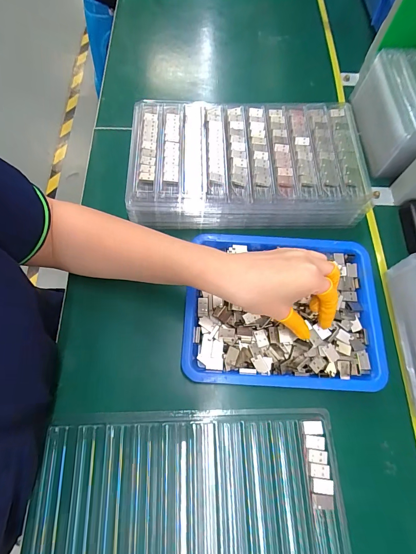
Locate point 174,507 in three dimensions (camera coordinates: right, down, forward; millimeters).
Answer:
(-34, 227, 302)

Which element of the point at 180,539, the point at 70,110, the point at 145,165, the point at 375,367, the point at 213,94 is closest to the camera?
the point at 180,539

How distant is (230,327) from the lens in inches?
13.61

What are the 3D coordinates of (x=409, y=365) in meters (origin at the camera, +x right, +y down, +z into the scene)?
(0.218, 0.097, 0.342)

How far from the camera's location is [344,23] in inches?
24.52

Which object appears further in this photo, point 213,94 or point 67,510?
point 213,94

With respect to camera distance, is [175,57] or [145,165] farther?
[175,57]

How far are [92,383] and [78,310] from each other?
0.082 m

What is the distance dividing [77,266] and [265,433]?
0.267 m

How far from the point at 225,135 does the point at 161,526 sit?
0.443 m

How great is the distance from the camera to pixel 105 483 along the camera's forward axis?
305mm

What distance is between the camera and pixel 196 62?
0.547 meters

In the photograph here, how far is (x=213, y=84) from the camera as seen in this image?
1.702ft

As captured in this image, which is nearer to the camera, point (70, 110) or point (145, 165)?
point (145, 165)

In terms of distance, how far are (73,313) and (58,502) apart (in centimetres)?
18.5

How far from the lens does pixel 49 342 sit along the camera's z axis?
300 millimetres

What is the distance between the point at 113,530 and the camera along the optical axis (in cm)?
29.2

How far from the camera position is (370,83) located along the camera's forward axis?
481mm

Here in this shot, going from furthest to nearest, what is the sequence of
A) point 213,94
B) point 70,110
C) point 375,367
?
point 70,110 → point 213,94 → point 375,367

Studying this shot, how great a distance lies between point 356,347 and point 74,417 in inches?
12.23

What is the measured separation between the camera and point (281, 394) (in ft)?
1.135

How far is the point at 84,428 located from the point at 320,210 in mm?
365

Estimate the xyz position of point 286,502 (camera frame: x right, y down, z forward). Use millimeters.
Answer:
(77, 223, 307)
